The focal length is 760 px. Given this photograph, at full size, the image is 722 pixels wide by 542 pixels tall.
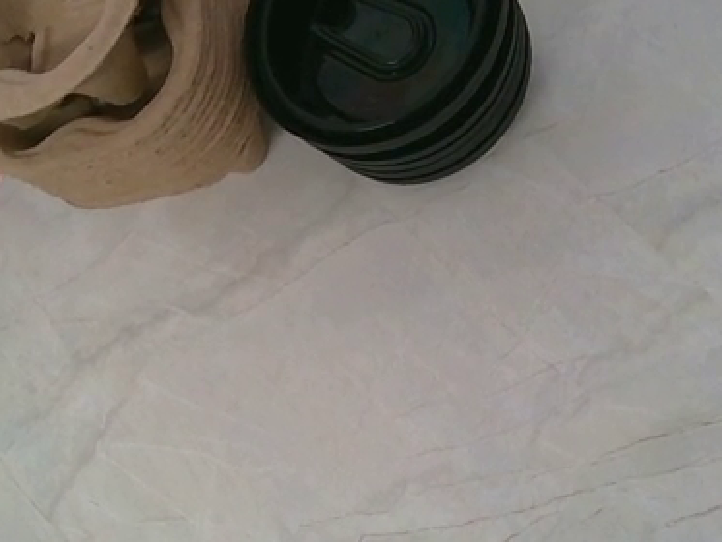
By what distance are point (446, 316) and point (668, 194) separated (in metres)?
0.090

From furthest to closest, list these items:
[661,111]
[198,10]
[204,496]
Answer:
[204,496]
[661,111]
[198,10]

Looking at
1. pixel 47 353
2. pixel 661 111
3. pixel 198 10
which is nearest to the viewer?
pixel 198 10

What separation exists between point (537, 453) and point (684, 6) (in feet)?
0.558

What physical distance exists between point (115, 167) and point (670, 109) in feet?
0.647

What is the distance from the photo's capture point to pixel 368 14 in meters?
0.262

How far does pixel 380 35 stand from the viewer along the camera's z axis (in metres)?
0.259

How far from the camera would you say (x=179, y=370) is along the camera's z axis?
32.5 centimetres

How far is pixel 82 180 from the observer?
272 mm

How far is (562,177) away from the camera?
28.1 cm

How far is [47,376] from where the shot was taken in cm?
35.1

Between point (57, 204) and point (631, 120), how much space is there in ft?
0.874

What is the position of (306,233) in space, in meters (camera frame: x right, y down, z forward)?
(-0.023, -0.016, 0.316)

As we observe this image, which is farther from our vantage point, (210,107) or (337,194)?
(337,194)

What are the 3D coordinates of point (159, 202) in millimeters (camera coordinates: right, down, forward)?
(-92, -32, 348)

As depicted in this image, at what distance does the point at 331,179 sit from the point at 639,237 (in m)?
0.123

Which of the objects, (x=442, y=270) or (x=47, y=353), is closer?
(x=442, y=270)

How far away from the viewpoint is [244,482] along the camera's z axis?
30.3 cm

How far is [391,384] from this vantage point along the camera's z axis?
0.289m

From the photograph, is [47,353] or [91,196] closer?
[91,196]

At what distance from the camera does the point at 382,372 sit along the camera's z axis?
29.1cm

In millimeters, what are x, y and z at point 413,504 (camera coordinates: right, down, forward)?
(19, 85, 276)

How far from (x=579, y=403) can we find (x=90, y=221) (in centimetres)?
23.8
